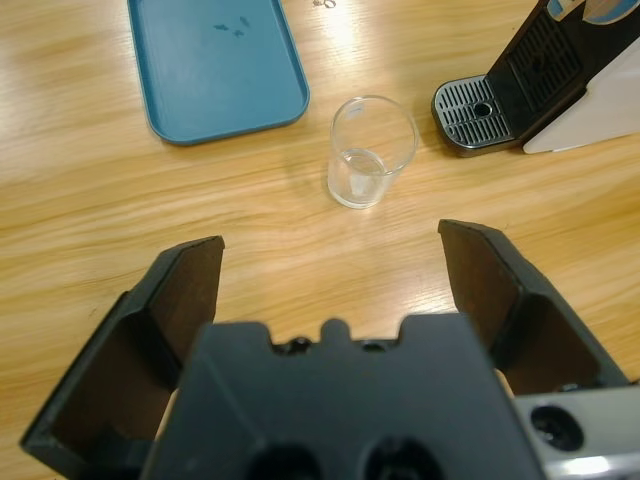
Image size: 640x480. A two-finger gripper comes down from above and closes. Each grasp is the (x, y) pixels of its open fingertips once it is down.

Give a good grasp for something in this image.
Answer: [[321, 134], [413, 171]]

